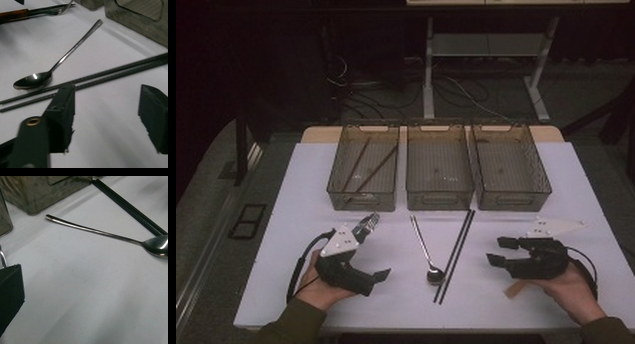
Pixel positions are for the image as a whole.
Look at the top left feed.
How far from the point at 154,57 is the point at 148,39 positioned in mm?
42

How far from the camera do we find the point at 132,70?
7.38 inches

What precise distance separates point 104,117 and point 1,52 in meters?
0.221

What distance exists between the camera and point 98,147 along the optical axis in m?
0.143

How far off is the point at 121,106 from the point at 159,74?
6.3cm

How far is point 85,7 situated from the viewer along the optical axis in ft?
1.033

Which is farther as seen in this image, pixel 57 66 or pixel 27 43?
pixel 27 43

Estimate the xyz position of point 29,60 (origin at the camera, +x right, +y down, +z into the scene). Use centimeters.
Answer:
(-8.5, -3.7, 24.5)

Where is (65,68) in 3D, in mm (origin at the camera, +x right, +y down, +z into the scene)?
(-26, -22, 218)

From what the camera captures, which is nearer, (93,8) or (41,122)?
(41,122)

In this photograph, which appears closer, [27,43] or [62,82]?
[62,82]

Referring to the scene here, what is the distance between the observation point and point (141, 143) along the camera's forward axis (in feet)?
0.452

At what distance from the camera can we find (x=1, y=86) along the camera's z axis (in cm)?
22.2

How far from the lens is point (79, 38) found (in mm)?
255

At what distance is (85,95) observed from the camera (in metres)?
0.183

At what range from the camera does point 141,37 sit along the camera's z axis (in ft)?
0.734

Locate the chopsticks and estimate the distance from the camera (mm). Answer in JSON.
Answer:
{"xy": [101, 79], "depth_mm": 189}

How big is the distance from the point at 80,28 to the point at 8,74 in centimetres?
14.2
